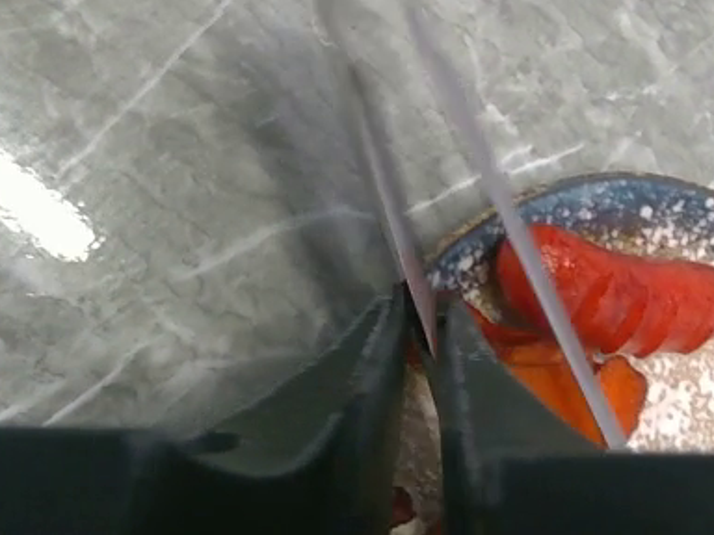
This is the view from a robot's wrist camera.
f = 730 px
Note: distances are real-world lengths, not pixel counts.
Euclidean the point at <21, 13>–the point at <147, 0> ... 1.0 in
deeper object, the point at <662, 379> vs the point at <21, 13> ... The point at <662, 379>
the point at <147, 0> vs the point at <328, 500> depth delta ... 4.2 in
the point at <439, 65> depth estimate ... 8.1 in
